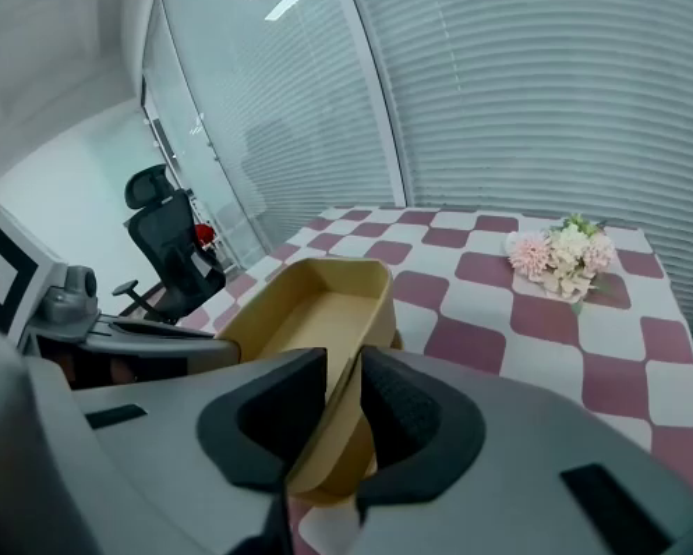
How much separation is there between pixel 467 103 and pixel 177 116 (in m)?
1.816

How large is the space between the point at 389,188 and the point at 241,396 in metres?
0.566

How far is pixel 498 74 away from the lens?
21.8 cm

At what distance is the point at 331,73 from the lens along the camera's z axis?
0.378 m

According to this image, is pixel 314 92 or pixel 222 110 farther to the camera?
pixel 222 110

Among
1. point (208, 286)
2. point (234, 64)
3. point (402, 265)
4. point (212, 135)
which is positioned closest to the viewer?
point (402, 265)

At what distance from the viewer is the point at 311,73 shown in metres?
0.401

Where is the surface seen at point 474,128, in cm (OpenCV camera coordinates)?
(26.0, -28.8, 31.6)

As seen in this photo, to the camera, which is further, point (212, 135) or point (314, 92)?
point (212, 135)

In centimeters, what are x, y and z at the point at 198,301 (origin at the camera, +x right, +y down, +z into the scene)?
(-88.6, 17.2, 113.5)

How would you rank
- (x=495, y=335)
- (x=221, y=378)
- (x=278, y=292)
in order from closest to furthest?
(x=221, y=378) < (x=278, y=292) < (x=495, y=335)

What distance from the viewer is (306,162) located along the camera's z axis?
2.111ft

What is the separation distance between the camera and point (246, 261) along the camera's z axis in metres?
1.876

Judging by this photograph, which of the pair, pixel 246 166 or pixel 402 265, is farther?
pixel 246 166

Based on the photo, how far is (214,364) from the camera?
0.405 ft

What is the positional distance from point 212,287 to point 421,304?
129.0 centimetres

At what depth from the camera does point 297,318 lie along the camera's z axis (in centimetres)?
18.5

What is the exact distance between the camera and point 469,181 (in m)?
0.399

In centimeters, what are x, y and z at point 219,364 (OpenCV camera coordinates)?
(-8.4, 6.1, 12.8)

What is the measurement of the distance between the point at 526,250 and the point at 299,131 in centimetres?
67.7

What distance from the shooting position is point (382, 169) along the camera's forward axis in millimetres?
502

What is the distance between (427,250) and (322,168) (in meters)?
0.458

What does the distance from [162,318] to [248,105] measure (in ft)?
4.299
